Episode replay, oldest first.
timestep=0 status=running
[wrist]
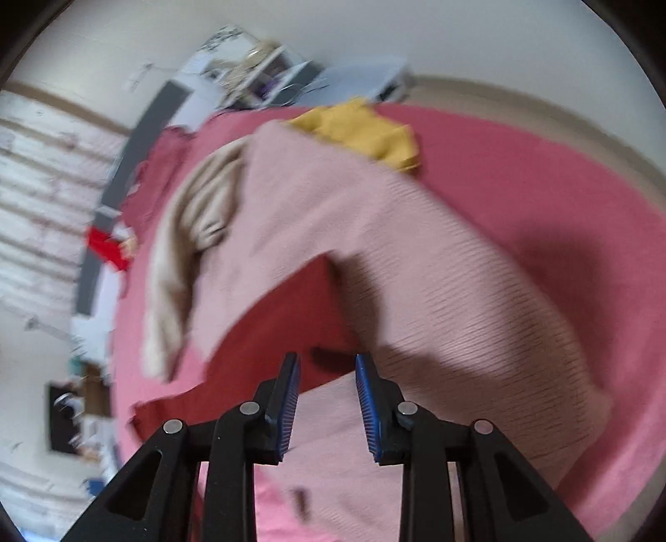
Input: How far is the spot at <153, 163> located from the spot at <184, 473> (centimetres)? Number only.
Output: 164.0
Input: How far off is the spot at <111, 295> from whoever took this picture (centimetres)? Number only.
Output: 151.8
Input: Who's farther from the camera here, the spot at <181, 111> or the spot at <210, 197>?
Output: spot at <181, 111>
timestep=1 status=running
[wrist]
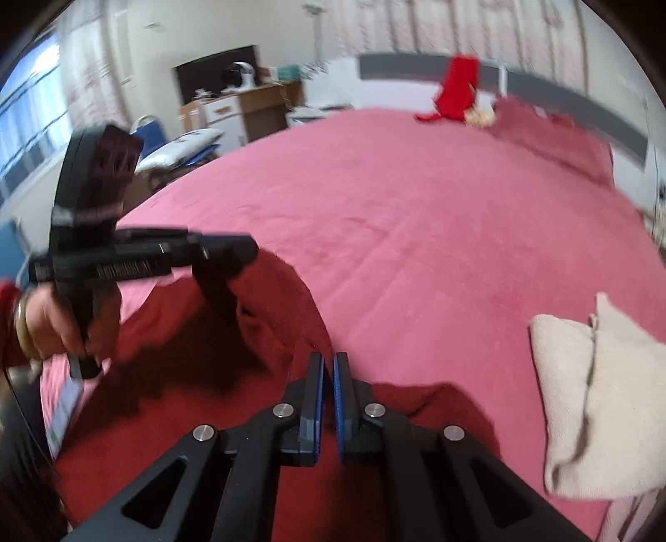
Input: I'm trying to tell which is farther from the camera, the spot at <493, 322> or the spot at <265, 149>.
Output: spot at <265, 149>
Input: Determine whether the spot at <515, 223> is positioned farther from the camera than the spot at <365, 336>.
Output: yes
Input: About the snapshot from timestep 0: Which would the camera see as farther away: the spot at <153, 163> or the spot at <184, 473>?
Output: spot at <153, 163>
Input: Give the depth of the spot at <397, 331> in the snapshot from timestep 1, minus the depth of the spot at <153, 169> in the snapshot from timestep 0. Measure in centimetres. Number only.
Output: -91.9
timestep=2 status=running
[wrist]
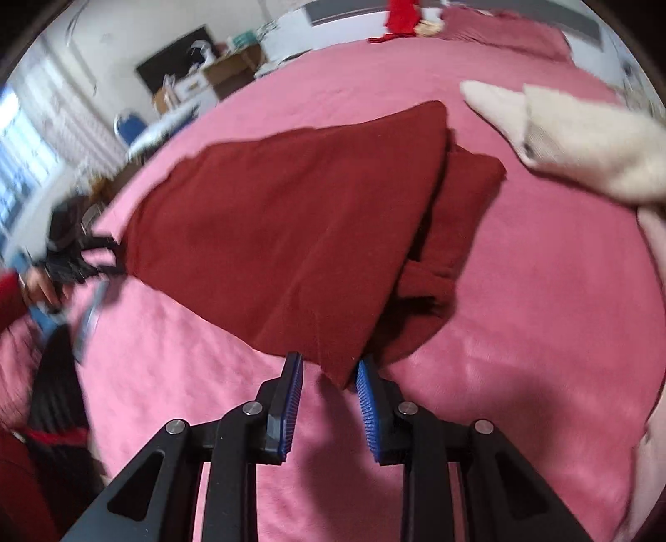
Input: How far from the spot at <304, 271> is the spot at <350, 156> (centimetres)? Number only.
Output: 11.3
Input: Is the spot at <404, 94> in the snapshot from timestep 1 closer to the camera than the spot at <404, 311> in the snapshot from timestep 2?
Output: no
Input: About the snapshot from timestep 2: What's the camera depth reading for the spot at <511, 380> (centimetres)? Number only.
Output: 9.6
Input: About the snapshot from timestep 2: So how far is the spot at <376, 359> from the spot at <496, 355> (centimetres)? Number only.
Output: 6.1
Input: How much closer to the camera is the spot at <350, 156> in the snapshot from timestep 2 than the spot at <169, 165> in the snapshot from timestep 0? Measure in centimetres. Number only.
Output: 91.8
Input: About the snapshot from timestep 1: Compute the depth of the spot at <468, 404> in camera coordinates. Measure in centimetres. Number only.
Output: 15.2
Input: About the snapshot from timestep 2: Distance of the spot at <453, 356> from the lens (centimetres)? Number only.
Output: 11.3
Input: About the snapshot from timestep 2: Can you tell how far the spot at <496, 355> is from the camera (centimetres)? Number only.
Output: 10.5
